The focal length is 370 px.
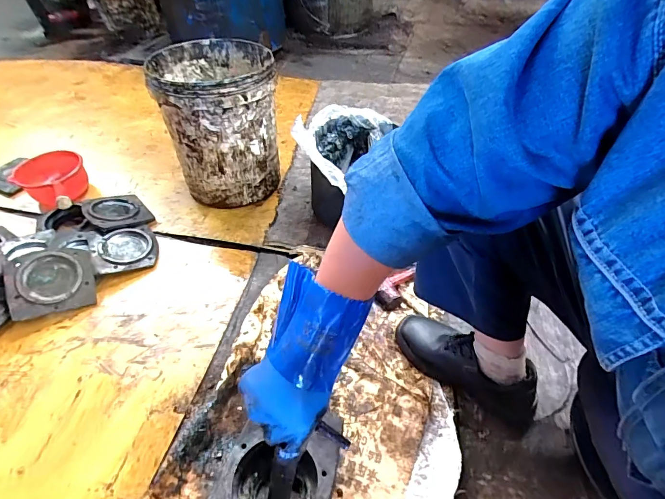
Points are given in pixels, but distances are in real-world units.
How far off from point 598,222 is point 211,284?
786 mm

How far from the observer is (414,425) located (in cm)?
62.8

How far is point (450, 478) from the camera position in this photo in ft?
1.882

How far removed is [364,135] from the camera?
3.177 feet

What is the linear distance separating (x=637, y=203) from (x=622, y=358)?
0.088 m

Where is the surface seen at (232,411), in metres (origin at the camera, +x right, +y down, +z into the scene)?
(-0.178, 0.288, 0.654)

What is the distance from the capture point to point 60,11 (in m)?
2.081

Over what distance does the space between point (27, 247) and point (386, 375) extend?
0.875 meters

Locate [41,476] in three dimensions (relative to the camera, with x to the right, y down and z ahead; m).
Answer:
(-0.484, 0.377, 0.606)

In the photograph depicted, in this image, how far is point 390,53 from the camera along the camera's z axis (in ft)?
5.384

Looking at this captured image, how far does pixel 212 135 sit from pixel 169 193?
30.1 cm

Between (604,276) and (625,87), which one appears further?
(604,276)

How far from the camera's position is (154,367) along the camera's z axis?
2.382 ft

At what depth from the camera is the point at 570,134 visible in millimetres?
227

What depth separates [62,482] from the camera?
1.960 ft

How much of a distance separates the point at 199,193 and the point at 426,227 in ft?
2.728

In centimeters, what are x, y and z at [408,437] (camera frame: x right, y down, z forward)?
(12.6, 31.5, 62.1)

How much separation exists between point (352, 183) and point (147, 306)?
68.6 cm

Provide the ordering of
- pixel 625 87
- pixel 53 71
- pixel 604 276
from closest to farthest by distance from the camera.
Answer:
pixel 625 87
pixel 604 276
pixel 53 71

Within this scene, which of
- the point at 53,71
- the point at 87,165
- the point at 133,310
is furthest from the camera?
the point at 53,71

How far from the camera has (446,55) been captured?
162.0 cm

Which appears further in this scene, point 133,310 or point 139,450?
point 133,310
